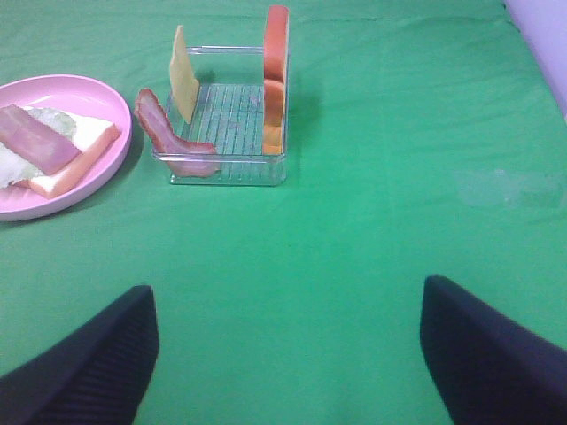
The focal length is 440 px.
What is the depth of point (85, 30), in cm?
65.9
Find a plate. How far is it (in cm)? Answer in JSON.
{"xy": [81, 95], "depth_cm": 54.5}
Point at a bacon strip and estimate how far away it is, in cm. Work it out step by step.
Location: (151, 114)
Edges: (135, 107), (211, 174)
Apparent span = sqrt((211 - 135)^2 + (174 - 107)^2) = 101 px
Real span: about 10.0 cm
Distance = focal length * real span / apparent span = 440 * 10.0 / 101 = 43.6 cm
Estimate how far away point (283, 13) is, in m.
0.431
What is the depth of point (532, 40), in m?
0.643
